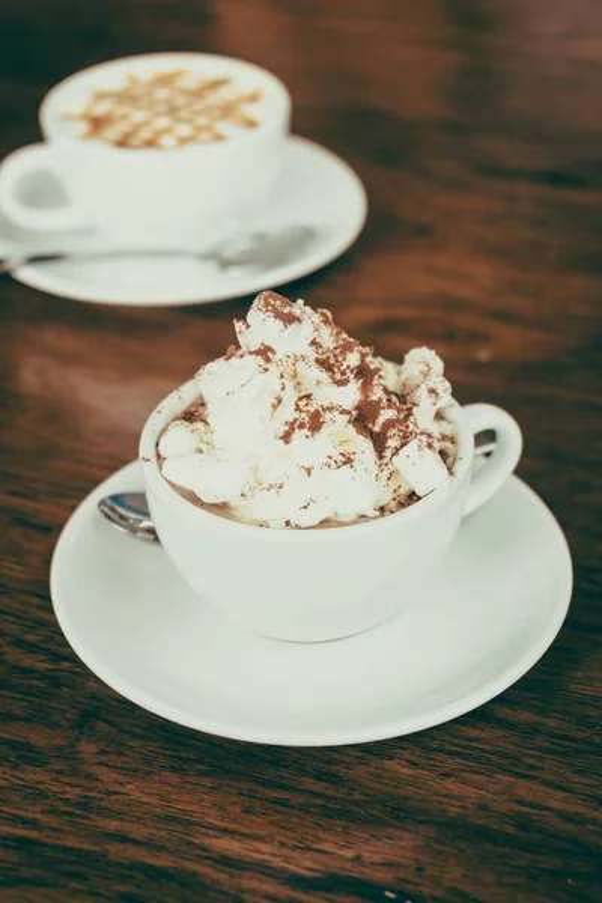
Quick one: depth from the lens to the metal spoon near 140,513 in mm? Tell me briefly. 508 millimeters.
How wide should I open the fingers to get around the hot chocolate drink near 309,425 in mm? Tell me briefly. Around 81 millimeters, I'd say.
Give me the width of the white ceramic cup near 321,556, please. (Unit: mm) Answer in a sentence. It measures about 97 millimeters.
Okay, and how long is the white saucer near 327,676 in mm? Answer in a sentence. It measures roughly 141 millimeters.
